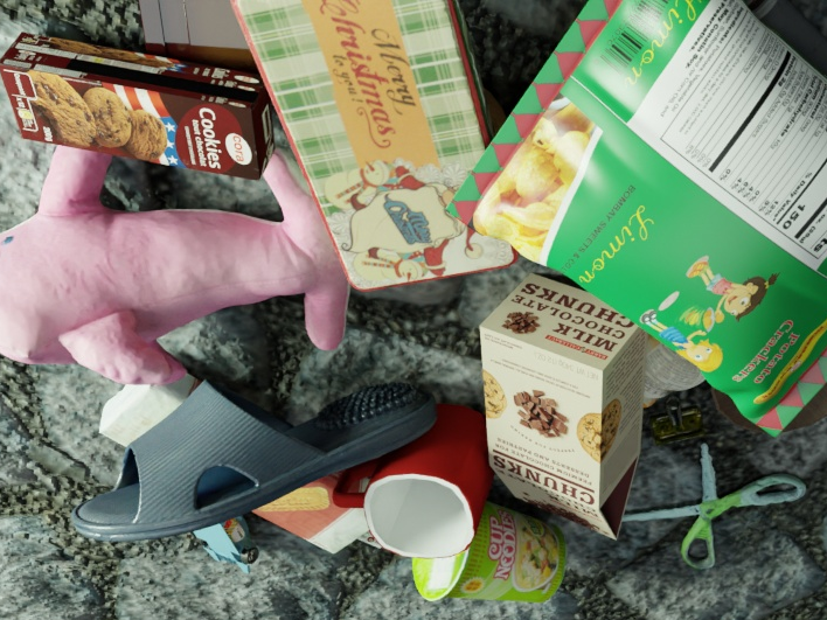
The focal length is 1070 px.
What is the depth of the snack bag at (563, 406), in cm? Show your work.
Edge pixels: (566, 283), (552, 512)
Actual span across the line of sight ≈ 17.1 cm
Span in pixels = sqrt((566 - 552)^2 + (512 - 283)^2) = 229 px
Depth = focal length * actual span / span in pixels = 1070 * 17.1 / 229 = 79.9 cm
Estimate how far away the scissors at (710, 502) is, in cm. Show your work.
Edge pixels: (690, 566), (790, 474)
Actual span across the line of sight ≈ 12.2 cm
Span in pixels = sqrt((790 - 690)^2 + (566 - 474)^2) = 136 px
Depth = focal length * actual span / span in pixels = 1070 * 12.2 / 136 = 96.0 cm
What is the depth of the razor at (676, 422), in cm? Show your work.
Edge pixels: (648, 419), (703, 419)
Actual span across the line of sight ≈ 4.2 cm
Span in pixels = 703 - 648 = 55 px
Depth = focal length * actual span / span in pixels = 1070 * 4.2 / 55 = 81.7 cm
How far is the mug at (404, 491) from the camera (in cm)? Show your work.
Edge pixels: (339, 481), (492, 481)
Actual span across the line of sight ≈ 11.8 cm
Span in pixels = 492 - 339 = 153 px
Depth = focal length * actual span / span in pixels = 1070 * 11.8 / 153 = 82.5 cm
